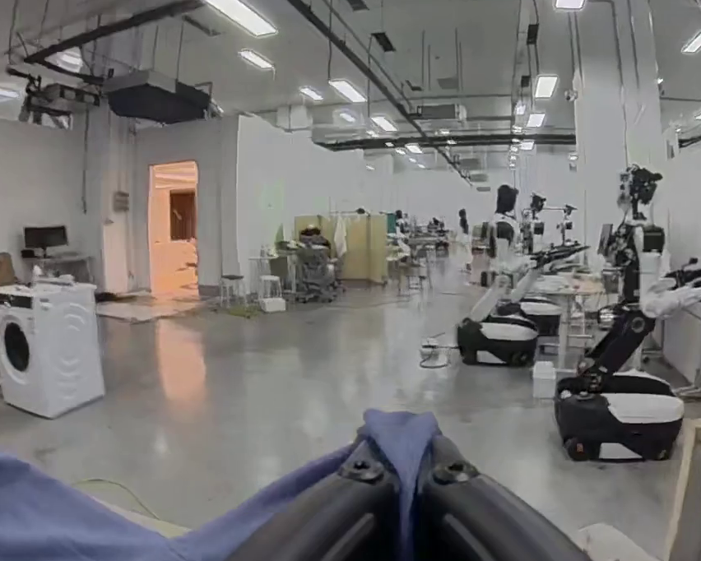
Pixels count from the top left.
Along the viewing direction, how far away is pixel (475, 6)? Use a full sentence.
From where the picture was taken, pixel (475, 6) is about 6.06 m away.

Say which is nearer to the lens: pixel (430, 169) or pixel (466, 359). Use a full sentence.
Of the two, pixel (430, 169) and pixel (466, 359), the one nearest the camera is pixel (466, 359).

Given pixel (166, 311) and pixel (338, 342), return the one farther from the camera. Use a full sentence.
Between pixel (166, 311) and pixel (338, 342), the greater distance from the camera belongs to pixel (166, 311).

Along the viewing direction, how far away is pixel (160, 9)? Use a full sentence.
In this image, the depth of pixel (160, 9) is roughly 4.44 m.

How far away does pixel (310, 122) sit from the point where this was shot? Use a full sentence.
The range from the camera to pixel (310, 122) is 7.75 m.

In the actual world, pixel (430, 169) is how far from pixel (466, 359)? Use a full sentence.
The distance separating pixel (430, 169) and pixel (466, 359) is roughly 4.04 m.

